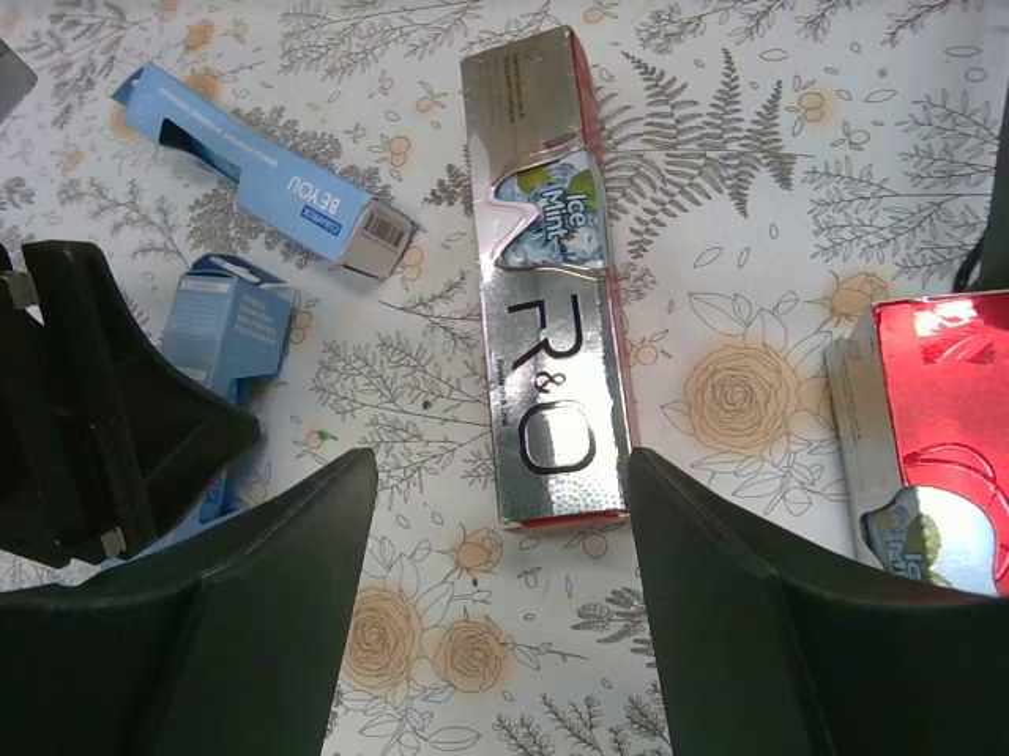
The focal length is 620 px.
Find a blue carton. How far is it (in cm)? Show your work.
Location: (312, 205)
Opposite edges: (240, 204), (276, 143)
Size in the image = √((276 - 240)² + (204 - 143)²) = 71 px
Real size ≈ 3.1 cm
Depth = focal length × real size / size in the image = 620 × 3.1 / 71 = 27.1 cm
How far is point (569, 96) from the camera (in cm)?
22.9
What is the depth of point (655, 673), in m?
0.22
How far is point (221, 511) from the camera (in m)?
0.28
